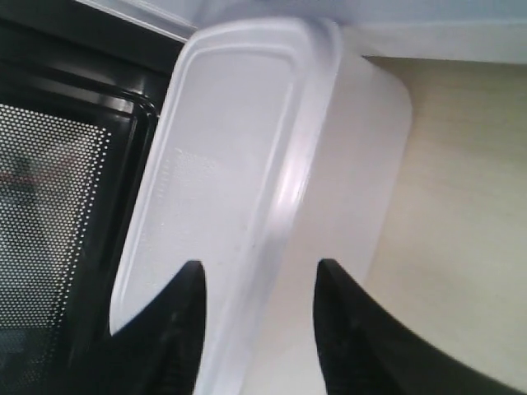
the white plastic container @ [247, 164] above/below tool axis (wrist cam) (centimeters) = up 2.0
gripper lateral delta to the white plastic container @ [247, 164] (centimeters) = left 0.5
the white plastic container @ [247, 164] camera range (centimeters) = 16.5
